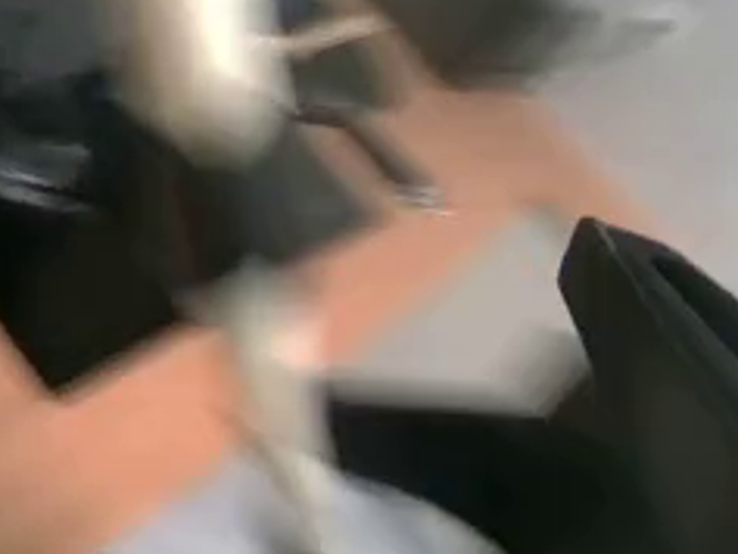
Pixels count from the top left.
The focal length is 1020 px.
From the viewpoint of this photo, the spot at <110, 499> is 24.3 inches away.
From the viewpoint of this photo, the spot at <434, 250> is 51.3 inches away.
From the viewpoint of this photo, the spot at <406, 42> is 63.8 inches away.
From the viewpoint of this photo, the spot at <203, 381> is 30.7 inches away.
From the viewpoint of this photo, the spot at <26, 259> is 27.6 inches away.
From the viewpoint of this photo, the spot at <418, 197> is 52.9 inches away.
